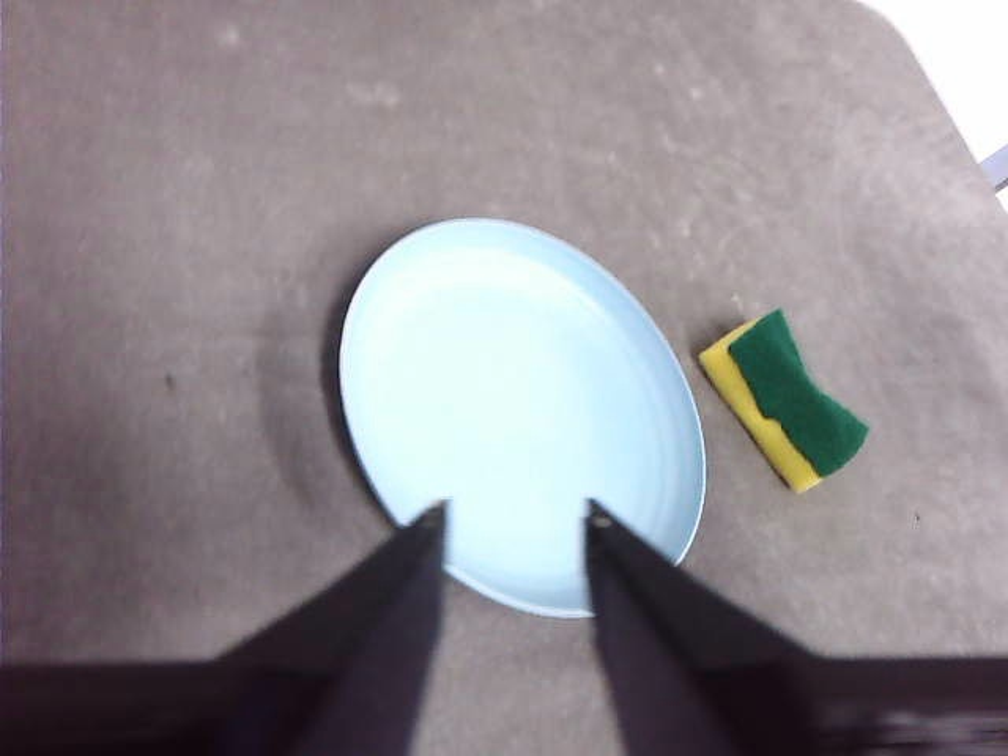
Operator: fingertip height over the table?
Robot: I'd estimate 16.9 centimetres.
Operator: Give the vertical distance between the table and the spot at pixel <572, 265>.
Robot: It's 1.9 centimetres up.
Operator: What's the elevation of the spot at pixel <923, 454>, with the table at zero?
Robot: It's 0.0 centimetres up.
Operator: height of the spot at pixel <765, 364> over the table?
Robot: It's 3.2 centimetres up.
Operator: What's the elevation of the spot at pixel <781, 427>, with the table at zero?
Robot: It's 1.8 centimetres up.
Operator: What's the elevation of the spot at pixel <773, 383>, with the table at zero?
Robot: Its height is 3.0 centimetres.
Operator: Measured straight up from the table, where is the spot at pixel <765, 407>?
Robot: It's 1.8 centimetres up.
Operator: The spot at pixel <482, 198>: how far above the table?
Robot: It's 0.0 centimetres up.
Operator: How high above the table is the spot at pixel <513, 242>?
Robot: It's 2.0 centimetres up.
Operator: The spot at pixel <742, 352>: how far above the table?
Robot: It's 2.5 centimetres up.
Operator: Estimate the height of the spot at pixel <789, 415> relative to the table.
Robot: Its height is 2.7 centimetres.
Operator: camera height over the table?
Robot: The camera is at 28.0 centimetres.
